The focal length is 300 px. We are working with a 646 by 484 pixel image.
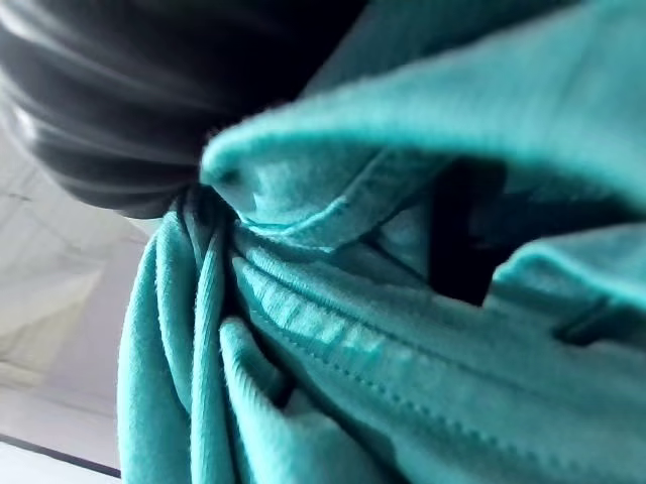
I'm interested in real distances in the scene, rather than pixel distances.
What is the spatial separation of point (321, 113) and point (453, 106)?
0.056 feet

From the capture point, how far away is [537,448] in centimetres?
3.8

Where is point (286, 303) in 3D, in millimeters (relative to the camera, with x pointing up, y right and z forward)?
(-10, -6, 63)

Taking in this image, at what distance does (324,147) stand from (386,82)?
1.2cm

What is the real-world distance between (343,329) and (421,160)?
1.27 inches

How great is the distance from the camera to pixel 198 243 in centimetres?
7.3

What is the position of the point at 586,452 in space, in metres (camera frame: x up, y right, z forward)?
(-0.024, 0.033, 0.037)

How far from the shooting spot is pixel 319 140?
0.148 feet

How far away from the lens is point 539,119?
0.123 feet

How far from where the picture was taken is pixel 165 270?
0.237ft

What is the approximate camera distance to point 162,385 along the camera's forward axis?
7.3 centimetres

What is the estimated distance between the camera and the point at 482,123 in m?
0.039

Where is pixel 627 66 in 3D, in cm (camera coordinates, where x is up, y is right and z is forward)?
(2.1, 3.6, 3.4)

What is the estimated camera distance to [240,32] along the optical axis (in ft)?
0.132

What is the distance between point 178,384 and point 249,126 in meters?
0.059

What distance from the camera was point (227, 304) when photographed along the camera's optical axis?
2.80 inches

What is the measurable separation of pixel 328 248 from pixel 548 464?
0.047 metres
